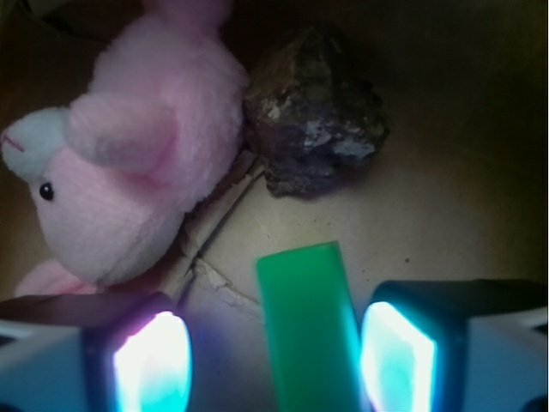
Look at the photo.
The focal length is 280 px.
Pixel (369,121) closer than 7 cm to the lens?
yes
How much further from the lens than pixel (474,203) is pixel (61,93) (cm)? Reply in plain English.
That's about 2.9 cm.
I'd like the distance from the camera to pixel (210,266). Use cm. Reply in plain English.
Maybe 7.7 cm.
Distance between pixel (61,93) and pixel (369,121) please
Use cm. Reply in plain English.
I get 10.8 cm.
